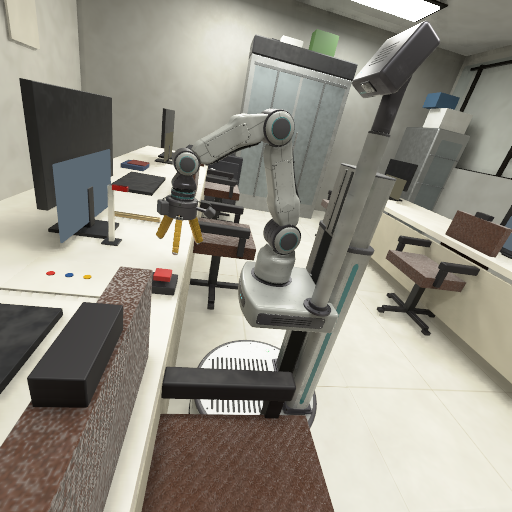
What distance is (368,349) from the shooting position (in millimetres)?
2025

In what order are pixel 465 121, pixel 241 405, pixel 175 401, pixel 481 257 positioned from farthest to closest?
1. pixel 465 121
2. pixel 481 257
3. pixel 175 401
4. pixel 241 405

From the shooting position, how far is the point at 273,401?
0.77 meters

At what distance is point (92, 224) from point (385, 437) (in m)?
1.74

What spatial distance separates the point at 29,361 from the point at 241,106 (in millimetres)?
4728

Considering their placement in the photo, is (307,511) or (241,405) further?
(241,405)

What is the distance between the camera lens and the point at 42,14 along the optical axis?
10.683ft

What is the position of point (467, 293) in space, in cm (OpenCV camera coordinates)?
(163.8, 29.0, 212.7)

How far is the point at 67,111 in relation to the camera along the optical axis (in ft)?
2.83

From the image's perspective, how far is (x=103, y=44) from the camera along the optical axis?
164.19 inches

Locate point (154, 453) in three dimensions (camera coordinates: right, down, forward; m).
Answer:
(-0.245, 0.476, 0.662)

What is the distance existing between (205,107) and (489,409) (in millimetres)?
5160

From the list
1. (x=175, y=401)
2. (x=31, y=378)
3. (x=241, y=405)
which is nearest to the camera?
(x=31, y=378)

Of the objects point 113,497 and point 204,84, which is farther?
point 204,84

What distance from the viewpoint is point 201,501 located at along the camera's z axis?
59.8cm

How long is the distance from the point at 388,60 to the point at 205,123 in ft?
15.82

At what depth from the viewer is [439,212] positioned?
468.3cm

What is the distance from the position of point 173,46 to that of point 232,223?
3763 millimetres

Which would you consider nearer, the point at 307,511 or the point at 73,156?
the point at 307,511

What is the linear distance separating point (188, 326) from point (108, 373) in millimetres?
1605

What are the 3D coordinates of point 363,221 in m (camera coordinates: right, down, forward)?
(0.322, -0.103, 0.824)

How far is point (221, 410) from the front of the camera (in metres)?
1.11

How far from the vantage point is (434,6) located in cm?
348.1
